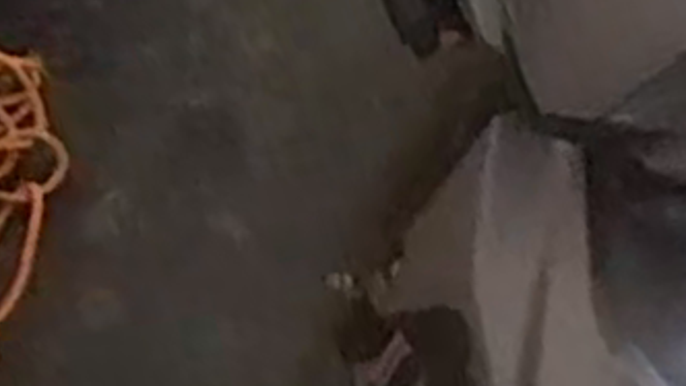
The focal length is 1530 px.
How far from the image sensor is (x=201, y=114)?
1.409 meters

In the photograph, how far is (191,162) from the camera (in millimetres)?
1383

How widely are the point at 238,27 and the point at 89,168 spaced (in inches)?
8.42

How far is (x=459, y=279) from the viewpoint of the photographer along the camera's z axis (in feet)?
2.886

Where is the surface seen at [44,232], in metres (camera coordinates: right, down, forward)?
(-0.261, 0.034, 1.326)

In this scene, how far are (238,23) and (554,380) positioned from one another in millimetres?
703

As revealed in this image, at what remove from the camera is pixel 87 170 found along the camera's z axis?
1358 mm

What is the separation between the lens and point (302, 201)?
136.7 centimetres

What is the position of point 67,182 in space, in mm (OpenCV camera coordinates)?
(-245, -9, 1347)

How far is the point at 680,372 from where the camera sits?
0.818 m

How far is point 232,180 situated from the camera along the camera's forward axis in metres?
1.377

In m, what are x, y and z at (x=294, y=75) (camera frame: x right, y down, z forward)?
(-0.046, -0.112, 1.453)

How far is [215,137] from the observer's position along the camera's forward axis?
4.591 feet

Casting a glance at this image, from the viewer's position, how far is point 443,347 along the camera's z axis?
103.9 cm
